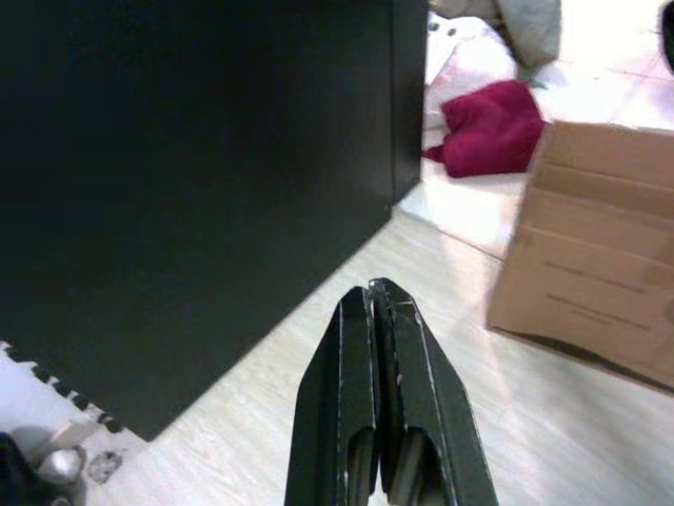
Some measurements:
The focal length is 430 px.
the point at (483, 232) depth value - 104.3 centimetres
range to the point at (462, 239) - 103.3 centimetres
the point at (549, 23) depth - 126.6 centimetres
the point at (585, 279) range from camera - 63.6 centimetres
